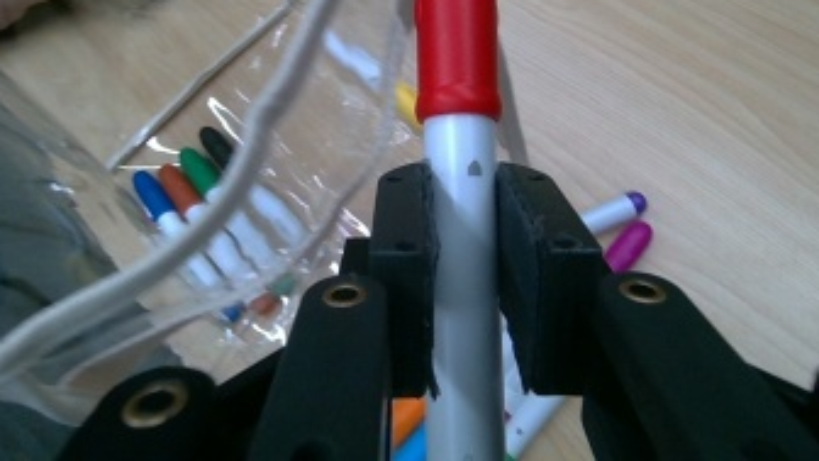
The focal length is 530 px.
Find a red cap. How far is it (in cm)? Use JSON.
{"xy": [457, 10], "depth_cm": 11.4}
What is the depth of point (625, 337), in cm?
6.2
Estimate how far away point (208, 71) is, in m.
0.41
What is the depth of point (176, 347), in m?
0.32
